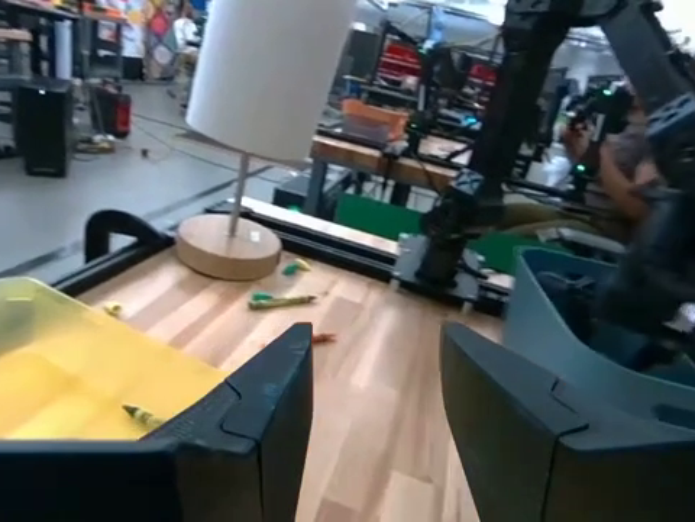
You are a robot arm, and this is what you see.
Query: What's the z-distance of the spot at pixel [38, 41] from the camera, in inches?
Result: 138.6 inches.
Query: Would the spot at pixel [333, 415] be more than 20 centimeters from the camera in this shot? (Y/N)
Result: Y.
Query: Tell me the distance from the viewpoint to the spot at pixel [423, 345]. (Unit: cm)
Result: 55.5 centimeters.
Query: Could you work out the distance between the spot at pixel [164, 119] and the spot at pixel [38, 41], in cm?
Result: 160.8 centimeters.
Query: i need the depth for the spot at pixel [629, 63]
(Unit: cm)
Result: 47.5 centimeters.
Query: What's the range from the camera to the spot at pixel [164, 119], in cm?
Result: 508.0 centimeters.
